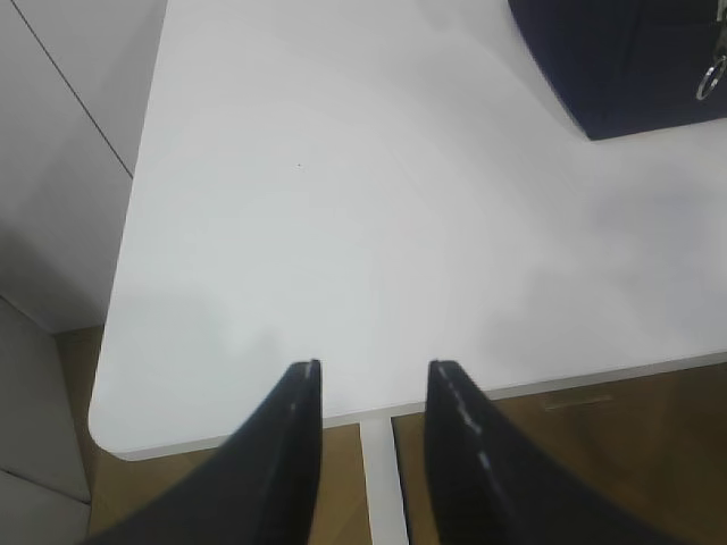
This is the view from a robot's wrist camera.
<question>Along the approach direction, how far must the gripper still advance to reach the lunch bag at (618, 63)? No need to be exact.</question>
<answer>0.29 m in the pointing direction.</answer>
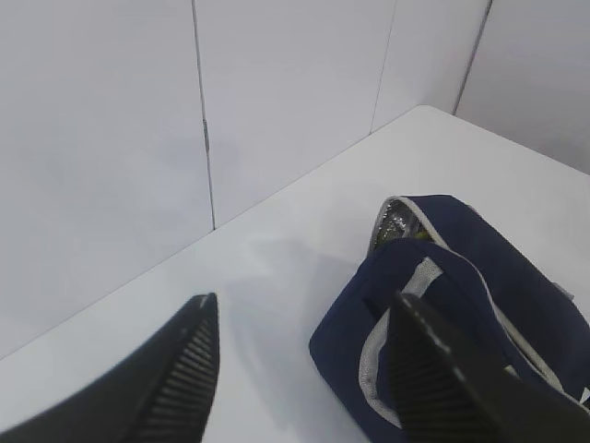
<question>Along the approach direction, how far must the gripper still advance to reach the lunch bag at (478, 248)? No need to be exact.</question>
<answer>0.28 m in the pointing direction.</answer>
